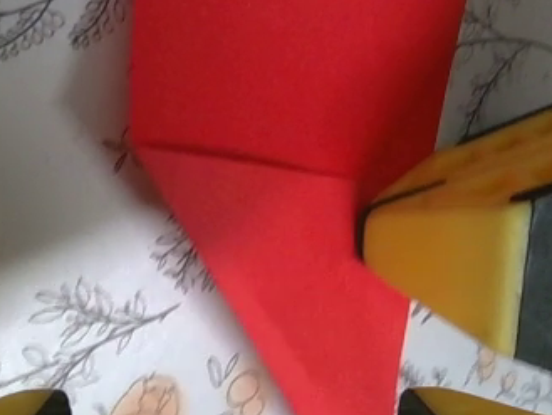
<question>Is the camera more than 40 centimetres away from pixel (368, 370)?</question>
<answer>No</answer>
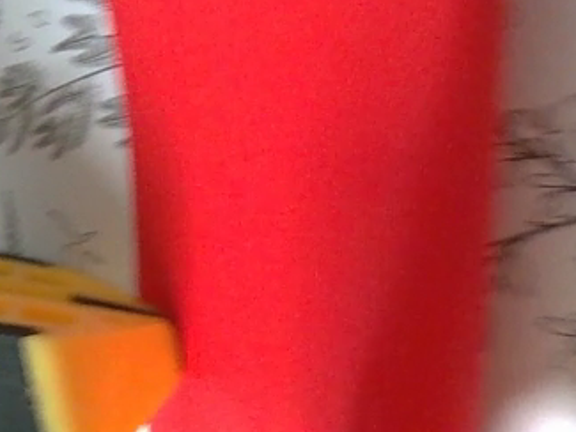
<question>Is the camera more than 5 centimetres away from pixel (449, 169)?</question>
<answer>Yes</answer>
